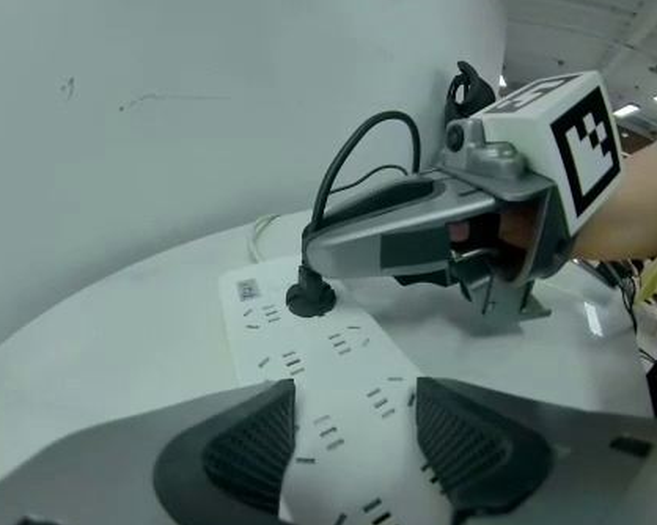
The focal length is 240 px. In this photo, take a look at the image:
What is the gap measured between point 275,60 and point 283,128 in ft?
0.360

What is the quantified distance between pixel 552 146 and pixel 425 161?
813mm

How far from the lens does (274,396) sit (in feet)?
0.270

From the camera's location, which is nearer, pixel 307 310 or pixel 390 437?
pixel 390 437

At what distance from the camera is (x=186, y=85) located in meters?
0.241

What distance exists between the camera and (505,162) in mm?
99

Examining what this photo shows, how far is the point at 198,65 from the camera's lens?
23.8 cm

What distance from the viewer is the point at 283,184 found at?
16.30 inches

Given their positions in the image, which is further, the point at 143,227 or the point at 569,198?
the point at 143,227

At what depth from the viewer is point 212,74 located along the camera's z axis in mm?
256

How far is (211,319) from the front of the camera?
18.9 centimetres

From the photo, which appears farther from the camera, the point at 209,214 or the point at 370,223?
the point at 209,214

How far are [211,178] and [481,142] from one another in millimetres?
332

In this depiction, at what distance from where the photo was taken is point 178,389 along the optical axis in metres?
0.135

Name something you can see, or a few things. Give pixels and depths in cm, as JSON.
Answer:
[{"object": "black plug", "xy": [311, 294], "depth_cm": 15.9}]

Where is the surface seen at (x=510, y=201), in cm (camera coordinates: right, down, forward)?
(8.8, -3.0, 9.5)

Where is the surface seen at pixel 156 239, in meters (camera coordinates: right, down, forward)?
(-0.233, -0.031, 0.289)

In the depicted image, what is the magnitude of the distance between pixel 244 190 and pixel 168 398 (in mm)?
309
